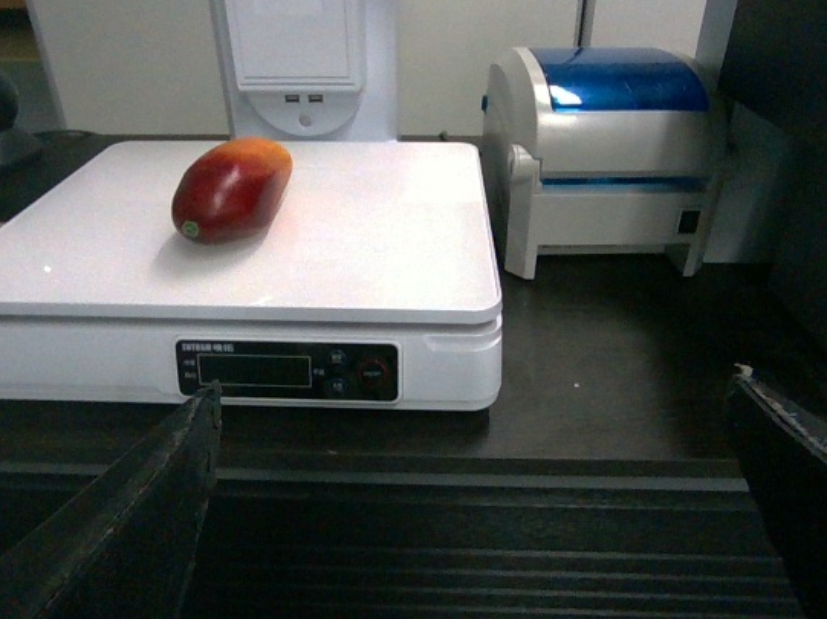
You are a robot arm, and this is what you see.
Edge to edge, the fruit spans 2.5 inches.
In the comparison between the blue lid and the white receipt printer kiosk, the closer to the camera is the blue lid.
